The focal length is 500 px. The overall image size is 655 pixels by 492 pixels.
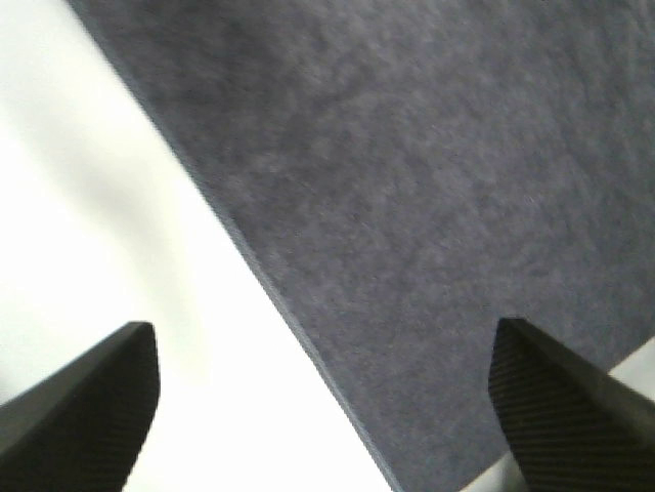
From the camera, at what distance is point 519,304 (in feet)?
1.063

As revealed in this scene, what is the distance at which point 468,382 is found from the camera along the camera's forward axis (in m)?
0.324

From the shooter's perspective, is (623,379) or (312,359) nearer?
(312,359)

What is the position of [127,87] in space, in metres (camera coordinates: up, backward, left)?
(0.066, -0.246, 0.096)

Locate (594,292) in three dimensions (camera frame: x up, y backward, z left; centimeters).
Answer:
(-4.6, -33.7, -17.8)

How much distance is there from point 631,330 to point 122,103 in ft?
1.156

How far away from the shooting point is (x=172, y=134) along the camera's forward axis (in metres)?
0.254

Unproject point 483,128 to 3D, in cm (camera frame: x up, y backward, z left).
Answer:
(5.6, -29.7, -9.2)

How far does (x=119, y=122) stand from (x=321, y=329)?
0.507ft

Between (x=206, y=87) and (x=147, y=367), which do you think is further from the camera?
(x=206, y=87)

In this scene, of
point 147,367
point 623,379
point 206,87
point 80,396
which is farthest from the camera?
point 623,379

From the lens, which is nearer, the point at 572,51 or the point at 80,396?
the point at 80,396

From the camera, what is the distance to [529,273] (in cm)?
32.2

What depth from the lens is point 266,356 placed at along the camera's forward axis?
28.8 cm

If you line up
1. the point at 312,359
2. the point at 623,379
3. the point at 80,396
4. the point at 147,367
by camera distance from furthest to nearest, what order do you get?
the point at 623,379, the point at 312,359, the point at 147,367, the point at 80,396

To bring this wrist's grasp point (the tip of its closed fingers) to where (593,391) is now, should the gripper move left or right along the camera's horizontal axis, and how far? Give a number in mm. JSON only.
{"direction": "right", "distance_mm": 45}

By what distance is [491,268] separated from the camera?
0.314 metres

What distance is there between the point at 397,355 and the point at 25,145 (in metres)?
0.229

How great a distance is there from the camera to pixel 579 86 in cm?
30.8

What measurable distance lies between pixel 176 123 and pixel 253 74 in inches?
1.82

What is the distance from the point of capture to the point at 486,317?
31.9 cm

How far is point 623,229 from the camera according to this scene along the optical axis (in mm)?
334

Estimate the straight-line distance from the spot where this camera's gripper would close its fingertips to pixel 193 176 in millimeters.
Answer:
165

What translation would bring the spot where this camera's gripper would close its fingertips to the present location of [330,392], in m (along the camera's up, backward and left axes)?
(-0.068, -0.181, -0.003)

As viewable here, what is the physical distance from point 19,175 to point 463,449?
0.994 ft

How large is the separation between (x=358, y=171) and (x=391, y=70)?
0.189 feet

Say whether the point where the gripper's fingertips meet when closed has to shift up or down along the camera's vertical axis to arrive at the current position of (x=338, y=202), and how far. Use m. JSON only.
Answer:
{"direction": "up", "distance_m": 0.044}
